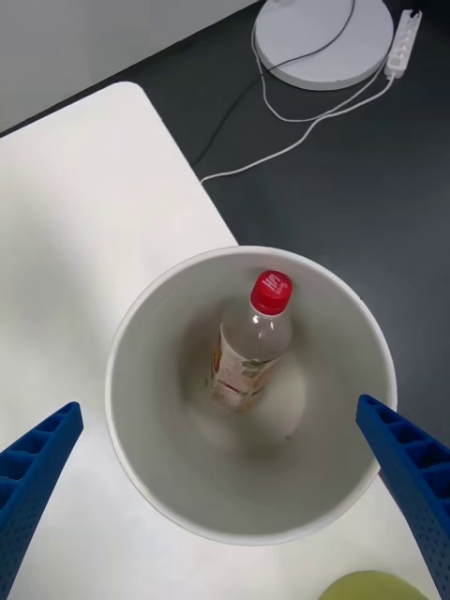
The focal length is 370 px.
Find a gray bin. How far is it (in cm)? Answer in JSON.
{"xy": [169, 469], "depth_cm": 29.4}
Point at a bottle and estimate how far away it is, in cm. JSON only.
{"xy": [250, 352], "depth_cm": 33.1}
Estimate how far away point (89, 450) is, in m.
0.474
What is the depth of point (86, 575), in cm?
43.6
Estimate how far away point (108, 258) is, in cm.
54.3
